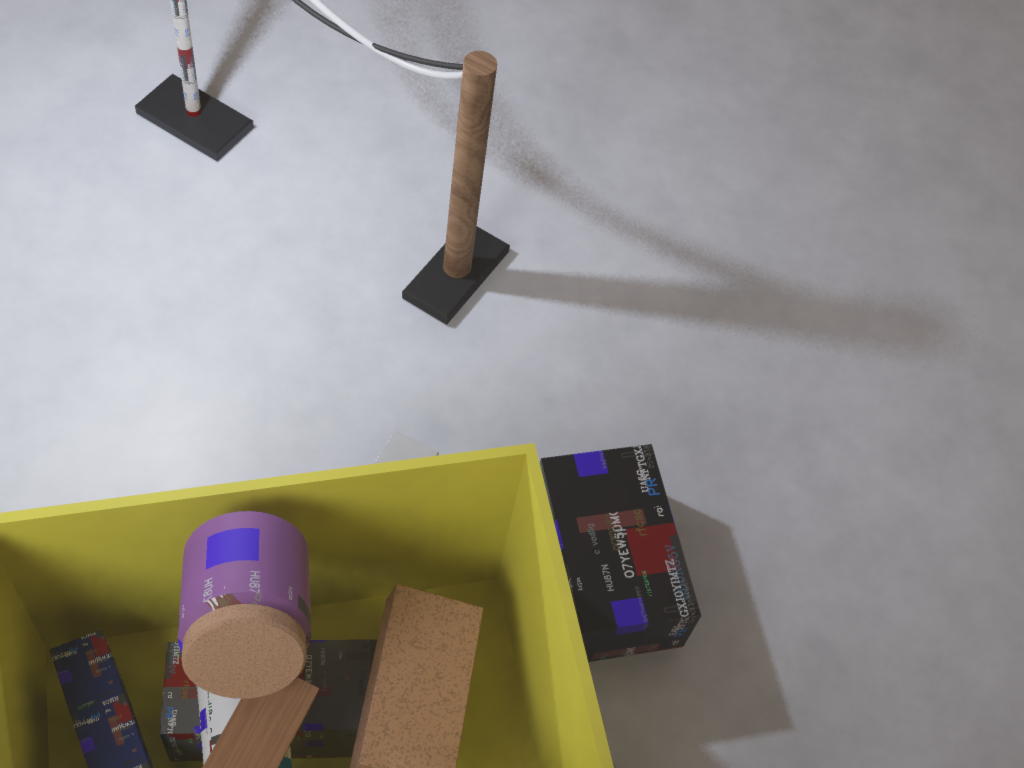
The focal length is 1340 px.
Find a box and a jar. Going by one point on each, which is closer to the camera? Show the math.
Box: at (620, 551), depth: about 107.6 cm
Jar: at (245, 605), depth: about 82.5 cm
Compare the depths: 82.5 < 107.6
Closer to the camera: jar
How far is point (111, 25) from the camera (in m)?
1.418
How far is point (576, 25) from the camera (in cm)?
149.1
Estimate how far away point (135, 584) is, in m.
0.993
